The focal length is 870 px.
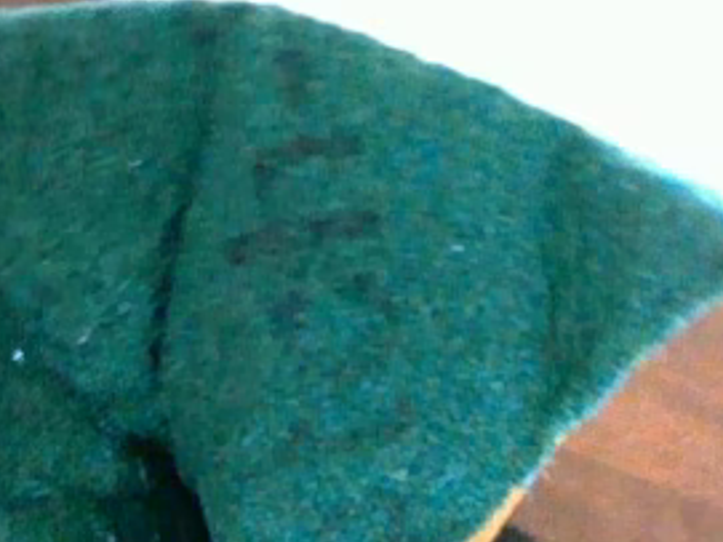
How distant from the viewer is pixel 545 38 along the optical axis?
386mm

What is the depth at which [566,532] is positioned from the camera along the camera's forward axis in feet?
1.080

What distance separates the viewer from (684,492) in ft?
1.147

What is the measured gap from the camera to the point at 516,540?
10.96 inches

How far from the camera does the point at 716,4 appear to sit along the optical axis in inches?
13.83

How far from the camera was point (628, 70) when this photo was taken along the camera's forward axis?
1.264 ft

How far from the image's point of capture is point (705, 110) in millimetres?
389

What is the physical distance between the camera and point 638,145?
0.413 meters
